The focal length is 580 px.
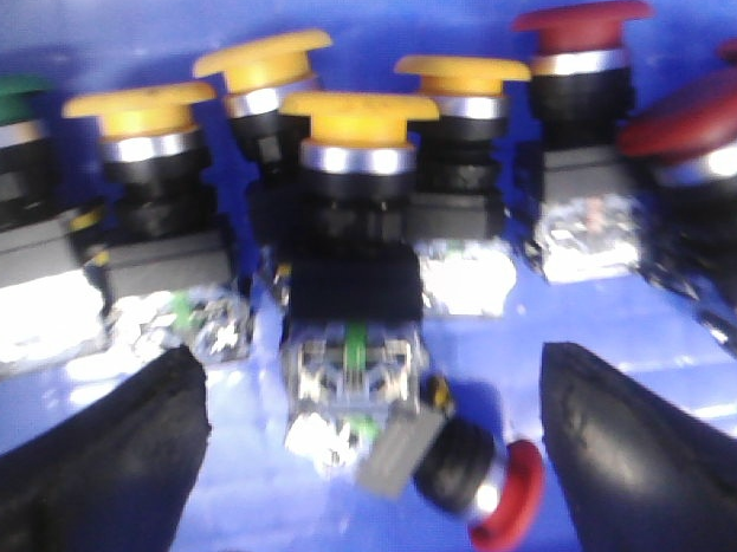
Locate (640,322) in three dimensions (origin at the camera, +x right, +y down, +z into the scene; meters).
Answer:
(0.098, 0.017, 0.211)

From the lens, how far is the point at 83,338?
164mm

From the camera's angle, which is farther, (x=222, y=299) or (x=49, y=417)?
(x=49, y=417)

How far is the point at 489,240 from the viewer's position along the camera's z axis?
0.556 ft

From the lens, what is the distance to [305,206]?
148 millimetres

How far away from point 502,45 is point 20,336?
16.7 centimetres

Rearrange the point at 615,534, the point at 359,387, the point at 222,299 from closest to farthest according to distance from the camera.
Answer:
the point at 615,534
the point at 359,387
the point at 222,299

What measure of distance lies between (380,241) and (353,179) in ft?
0.058

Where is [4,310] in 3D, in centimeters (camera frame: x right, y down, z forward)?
(-9.8, 0.9, 15.8)

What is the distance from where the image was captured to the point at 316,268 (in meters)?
0.143

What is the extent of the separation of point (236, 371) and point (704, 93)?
164mm

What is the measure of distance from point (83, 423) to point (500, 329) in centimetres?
15.5

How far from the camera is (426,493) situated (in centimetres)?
19.2

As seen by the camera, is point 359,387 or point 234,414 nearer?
point 359,387

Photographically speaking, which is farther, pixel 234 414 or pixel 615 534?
pixel 234 414

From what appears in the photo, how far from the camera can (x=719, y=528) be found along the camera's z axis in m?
0.068

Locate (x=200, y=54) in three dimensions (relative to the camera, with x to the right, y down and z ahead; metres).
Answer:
(-0.053, -0.070, 0.182)

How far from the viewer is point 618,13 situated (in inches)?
6.04

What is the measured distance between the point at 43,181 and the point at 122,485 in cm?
10.4

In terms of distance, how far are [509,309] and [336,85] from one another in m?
0.098

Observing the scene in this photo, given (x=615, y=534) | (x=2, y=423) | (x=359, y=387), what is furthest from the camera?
(x=2, y=423)

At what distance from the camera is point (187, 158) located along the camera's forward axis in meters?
0.156

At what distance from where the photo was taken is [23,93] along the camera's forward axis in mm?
154
